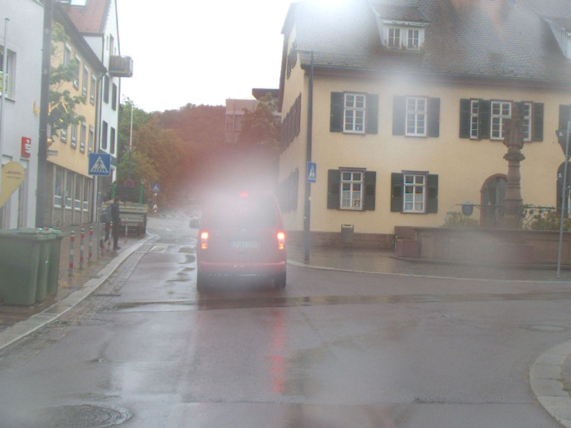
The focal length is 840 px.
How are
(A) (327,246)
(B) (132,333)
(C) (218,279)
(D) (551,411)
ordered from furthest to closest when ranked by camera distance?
(A) (327,246) > (C) (218,279) > (B) (132,333) > (D) (551,411)

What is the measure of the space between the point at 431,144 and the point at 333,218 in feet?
16.9

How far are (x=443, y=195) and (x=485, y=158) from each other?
237cm

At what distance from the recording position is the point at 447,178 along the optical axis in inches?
1386

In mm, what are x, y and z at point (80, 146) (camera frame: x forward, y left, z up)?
(51564, 12363, 3896)

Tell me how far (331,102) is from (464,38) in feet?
24.2

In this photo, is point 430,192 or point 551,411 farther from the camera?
point 430,192

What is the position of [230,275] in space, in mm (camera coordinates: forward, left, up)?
(15908, 1034, -1098)

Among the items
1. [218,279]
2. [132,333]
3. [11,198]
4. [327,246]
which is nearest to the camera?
[132,333]

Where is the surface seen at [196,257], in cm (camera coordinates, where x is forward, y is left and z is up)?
(1551, 162, -76)

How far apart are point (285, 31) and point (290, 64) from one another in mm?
1679

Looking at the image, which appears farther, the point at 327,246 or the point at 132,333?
the point at 327,246

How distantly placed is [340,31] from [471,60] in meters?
5.82

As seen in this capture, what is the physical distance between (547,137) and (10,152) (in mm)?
21572

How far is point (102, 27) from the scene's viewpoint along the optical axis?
5841 cm

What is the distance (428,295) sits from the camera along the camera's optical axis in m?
15.3

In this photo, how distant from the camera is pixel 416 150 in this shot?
3510 centimetres

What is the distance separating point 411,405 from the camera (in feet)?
22.3

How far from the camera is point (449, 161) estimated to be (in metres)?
35.2

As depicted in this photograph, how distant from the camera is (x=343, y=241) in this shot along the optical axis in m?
34.0

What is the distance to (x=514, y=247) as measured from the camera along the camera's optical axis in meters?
23.1

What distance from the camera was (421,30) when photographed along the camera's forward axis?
119 feet

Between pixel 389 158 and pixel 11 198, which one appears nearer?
pixel 11 198
